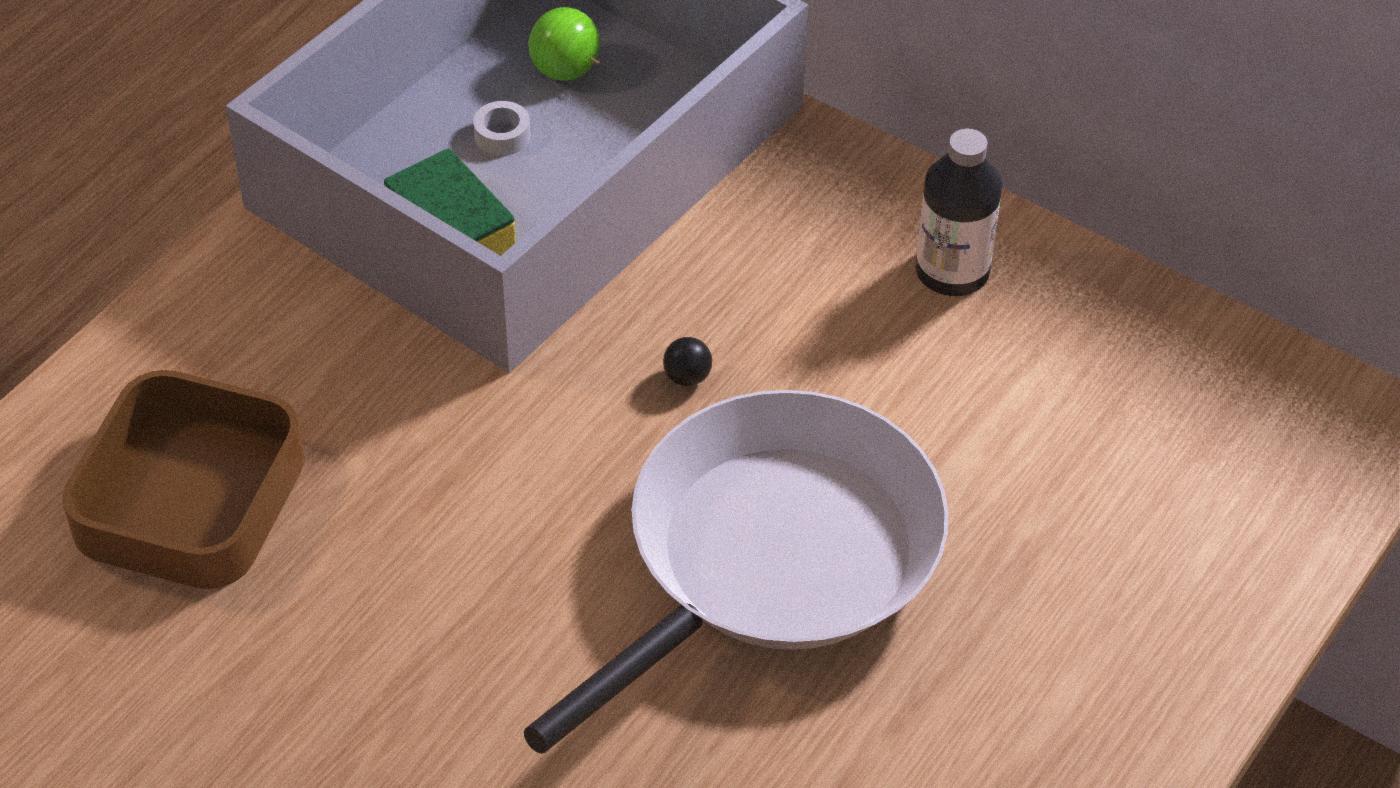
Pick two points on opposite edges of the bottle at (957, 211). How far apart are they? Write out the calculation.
True size ≈ 6.1 cm
Endpoints: (922, 207), (997, 217)
Size in pixels = √((997 - 922)² + (217 - 207)²) = 76 px
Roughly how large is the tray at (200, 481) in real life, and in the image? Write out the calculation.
True size ≈ 15.8 cm
Endpoints: (85, 451), (283, 504)
Size in pixels = √((283 - 85)² + (504 - 451)²) = 205 px
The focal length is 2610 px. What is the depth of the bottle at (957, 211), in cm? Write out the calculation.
Depth = focal length · true size / size in pixels = 2610 · 6.1 / 76 = 209.5 cm
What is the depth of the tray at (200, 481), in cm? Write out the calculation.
Depth = focal length · true size / size in pixels = 2610 · 15.8 / 205 = 201.2 cm
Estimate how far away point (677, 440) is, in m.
2.026
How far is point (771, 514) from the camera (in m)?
2.023
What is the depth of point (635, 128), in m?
2.299
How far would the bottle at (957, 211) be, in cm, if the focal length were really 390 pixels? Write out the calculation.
Depth = focal length · true size / size in pixels = 390 · 6.1 / 76 = 31.3 cm
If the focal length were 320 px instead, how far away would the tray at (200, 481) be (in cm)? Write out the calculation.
Depth = focal length · true size / size in pixels = 320 · 15.8 / 205 = 24.7 cm
